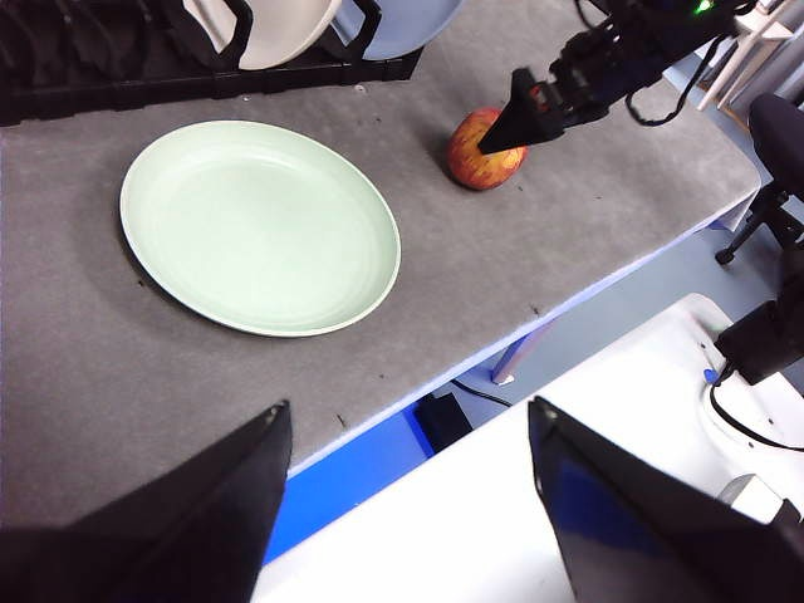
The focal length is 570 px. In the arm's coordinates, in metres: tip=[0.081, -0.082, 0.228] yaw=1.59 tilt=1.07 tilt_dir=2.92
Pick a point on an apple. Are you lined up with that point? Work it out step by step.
Apple: at (484, 151)
Where the gripper would land if lowered straight down: below the picture
Offset right in the picture ≈ 0.146 m
Offset up in the picture ≈ 0.374 m
Picture right, in the arm's axes = (cos(yaw), sin(yaw)) = (cos(1.59), sin(1.59)) = (-0.019, 1.000)
Picture up, in the arm's axes = (-sin(yaw), cos(yaw)) = (-1.000, -0.019)
Move = offset right × picture right + offset up × picture up = 0.146 × (-0.019, 1.000) + 0.374 × (-1.000, -0.019) = (-0.377, 0.139) m
New position = tip + move = (0.081, -0.082) + (-0.377, 0.139) = (-0.296, 0.057) m
Distance to move = √((-0.377)² + 0.139²) = 0.402 m
Lined up (within 0.02 m)? 0.402 ≥ 0.02, so no
